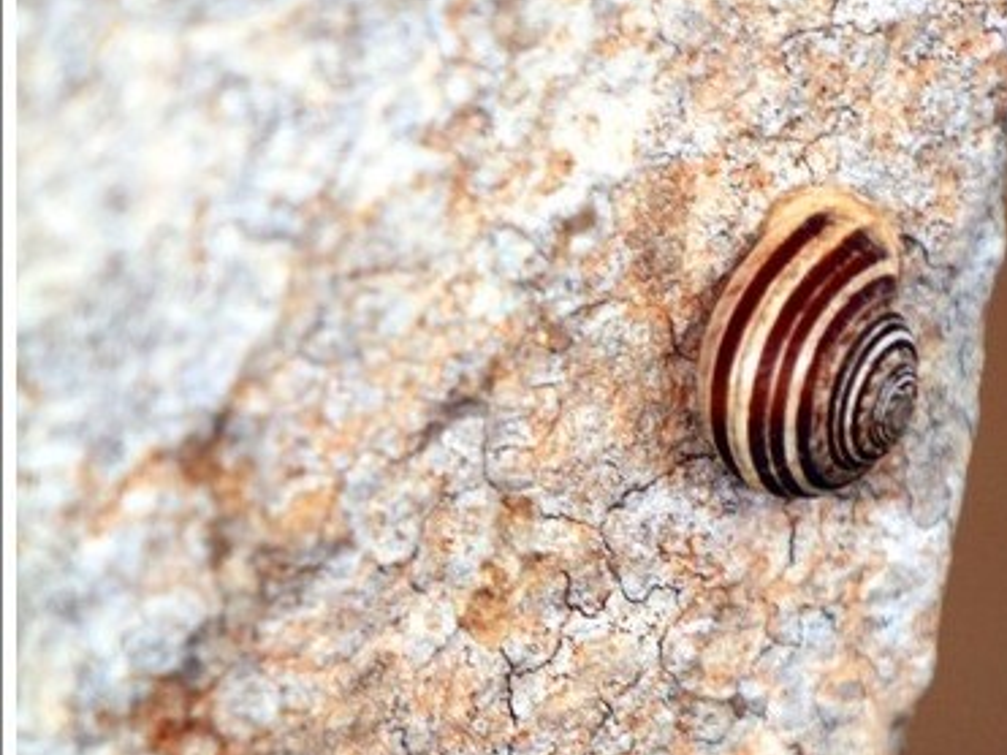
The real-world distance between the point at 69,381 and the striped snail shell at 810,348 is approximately 5 centimetres.
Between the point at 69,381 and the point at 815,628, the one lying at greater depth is the point at 815,628.
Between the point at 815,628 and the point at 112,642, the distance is 5 centimetres.
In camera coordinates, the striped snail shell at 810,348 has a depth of 21 centimetres.
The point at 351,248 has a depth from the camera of 20 centimetres.
